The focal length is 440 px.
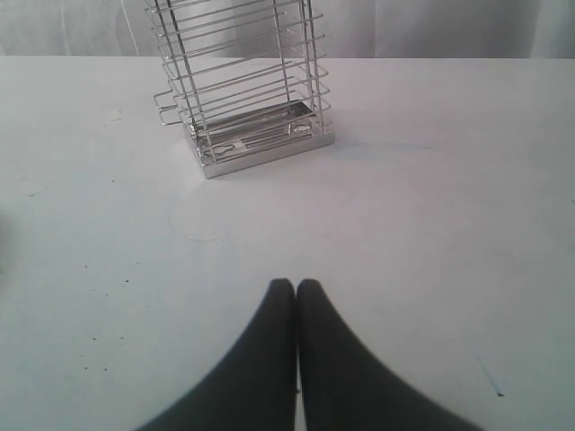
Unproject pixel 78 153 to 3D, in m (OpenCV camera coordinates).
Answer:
(-0.240, -0.049, 0.516)

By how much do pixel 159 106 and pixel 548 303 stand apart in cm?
50.8

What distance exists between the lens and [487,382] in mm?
261

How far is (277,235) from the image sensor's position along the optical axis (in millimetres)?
379

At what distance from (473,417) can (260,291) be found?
0.512ft

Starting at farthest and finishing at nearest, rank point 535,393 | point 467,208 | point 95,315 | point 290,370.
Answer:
point 467,208 → point 95,315 → point 535,393 → point 290,370

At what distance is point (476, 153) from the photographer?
18.41 inches

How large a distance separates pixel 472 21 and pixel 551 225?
42.7cm

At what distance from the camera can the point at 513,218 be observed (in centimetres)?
37.8

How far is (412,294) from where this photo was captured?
0.318m

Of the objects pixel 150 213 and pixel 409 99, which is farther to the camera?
pixel 409 99

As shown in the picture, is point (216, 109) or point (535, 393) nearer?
point (535, 393)

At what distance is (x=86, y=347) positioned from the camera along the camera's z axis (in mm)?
297

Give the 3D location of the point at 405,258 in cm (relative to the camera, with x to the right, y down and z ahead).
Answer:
(9.3, 4.9, 34.7)

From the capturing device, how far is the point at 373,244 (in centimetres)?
36.2

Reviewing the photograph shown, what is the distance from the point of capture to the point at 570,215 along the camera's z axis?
1.243 feet

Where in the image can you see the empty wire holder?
(241, 81)

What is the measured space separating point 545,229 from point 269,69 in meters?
0.443
